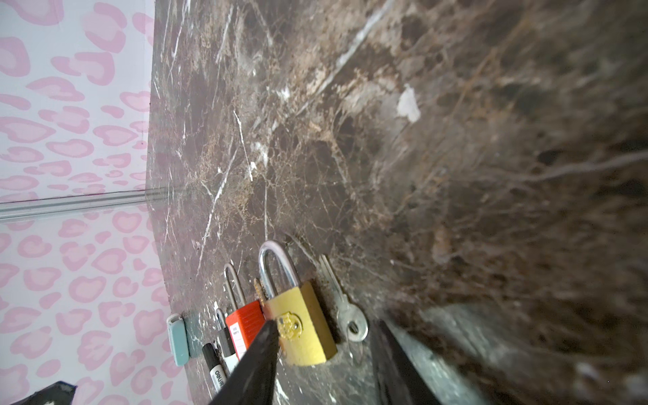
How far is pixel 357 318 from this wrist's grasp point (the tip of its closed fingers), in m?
0.028

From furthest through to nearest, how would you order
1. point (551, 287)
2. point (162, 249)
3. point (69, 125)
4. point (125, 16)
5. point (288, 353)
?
point (162, 249) > point (69, 125) > point (125, 16) > point (288, 353) > point (551, 287)

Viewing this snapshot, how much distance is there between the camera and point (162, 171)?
0.442 meters

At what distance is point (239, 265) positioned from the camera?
221mm

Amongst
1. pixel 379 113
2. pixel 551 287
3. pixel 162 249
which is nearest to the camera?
pixel 551 287

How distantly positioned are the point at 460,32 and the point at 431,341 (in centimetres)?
10.0

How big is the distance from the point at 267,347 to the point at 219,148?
18.0cm

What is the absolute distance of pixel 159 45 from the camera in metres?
0.322

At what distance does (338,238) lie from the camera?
4.64 inches

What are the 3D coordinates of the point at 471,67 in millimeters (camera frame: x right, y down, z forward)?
(44, -37, 67)

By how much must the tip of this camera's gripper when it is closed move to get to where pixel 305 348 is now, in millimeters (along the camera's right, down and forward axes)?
(-8, 26, 33)

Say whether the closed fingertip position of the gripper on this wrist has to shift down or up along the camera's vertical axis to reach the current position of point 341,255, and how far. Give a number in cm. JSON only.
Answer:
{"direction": "up", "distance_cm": 2.5}

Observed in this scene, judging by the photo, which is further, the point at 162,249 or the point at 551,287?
the point at 162,249

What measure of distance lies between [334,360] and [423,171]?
0.380ft

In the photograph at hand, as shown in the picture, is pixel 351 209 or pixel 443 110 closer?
pixel 443 110

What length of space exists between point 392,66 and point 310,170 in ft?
0.199

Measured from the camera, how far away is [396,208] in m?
0.091

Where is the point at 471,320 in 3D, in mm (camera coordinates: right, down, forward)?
(51, 37, 77)

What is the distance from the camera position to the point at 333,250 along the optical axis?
0.121m

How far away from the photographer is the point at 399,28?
0.262 feet

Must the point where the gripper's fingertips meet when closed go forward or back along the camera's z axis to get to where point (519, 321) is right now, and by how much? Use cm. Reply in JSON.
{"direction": "back", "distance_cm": 2.7}

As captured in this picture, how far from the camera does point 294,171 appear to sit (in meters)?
0.136

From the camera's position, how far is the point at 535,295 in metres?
0.064

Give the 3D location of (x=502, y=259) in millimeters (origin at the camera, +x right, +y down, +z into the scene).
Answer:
(54, 16, 68)

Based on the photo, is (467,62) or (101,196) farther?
(101,196)

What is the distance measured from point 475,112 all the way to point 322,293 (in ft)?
0.362

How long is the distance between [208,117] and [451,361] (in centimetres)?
25.0
